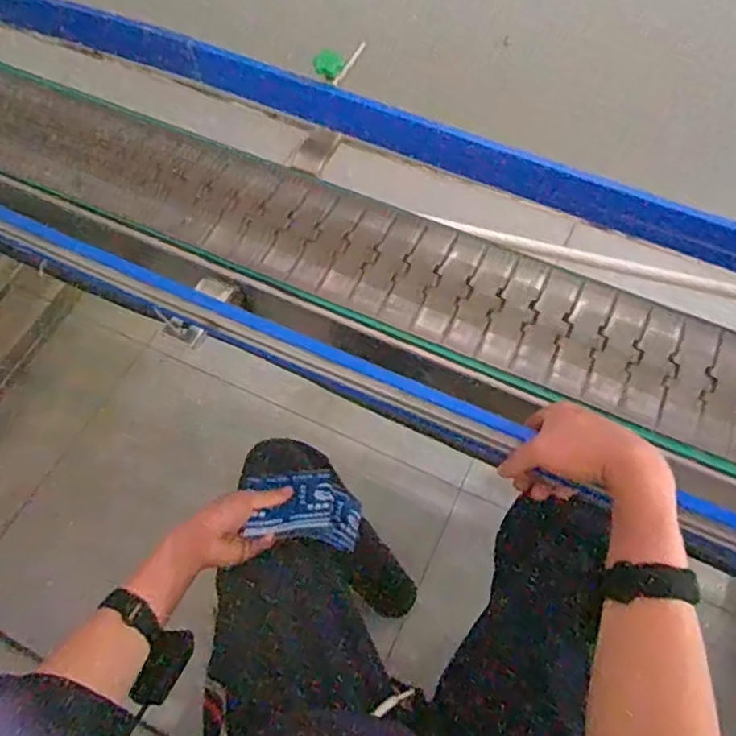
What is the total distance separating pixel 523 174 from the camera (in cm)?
84.0

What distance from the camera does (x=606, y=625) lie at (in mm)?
442

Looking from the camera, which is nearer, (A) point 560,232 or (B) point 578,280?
(B) point 578,280

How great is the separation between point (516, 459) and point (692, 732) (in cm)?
22.7

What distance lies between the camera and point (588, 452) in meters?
0.490

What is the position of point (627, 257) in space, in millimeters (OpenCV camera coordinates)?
(330, -141, 783)

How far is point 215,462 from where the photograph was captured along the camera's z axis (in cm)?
143.0

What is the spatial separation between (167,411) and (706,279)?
1.174m

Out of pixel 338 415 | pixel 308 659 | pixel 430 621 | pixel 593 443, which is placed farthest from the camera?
pixel 338 415

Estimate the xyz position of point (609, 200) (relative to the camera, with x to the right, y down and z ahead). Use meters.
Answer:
(0.316, -0.220, 0.807)

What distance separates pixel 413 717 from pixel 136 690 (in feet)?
0.874

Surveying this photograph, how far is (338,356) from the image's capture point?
687 millimetres

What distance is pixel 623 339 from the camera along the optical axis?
67.1 cm

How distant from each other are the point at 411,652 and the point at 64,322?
1.086 metres

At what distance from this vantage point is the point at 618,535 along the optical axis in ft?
1.518

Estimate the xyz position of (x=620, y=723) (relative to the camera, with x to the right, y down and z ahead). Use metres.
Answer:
(0.164, 0.231, 0.400)

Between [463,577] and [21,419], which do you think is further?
[21,419]

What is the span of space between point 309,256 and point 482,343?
0.229 metres

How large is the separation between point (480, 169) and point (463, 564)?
786mm

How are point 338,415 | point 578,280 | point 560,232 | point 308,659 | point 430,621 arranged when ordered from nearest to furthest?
point 308,659 → point 578,280 → point 560,232 → point 430,621 → point 338,415

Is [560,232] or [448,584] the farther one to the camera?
[448,584]

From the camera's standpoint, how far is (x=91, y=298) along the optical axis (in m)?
1.494

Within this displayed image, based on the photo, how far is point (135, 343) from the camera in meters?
1.510
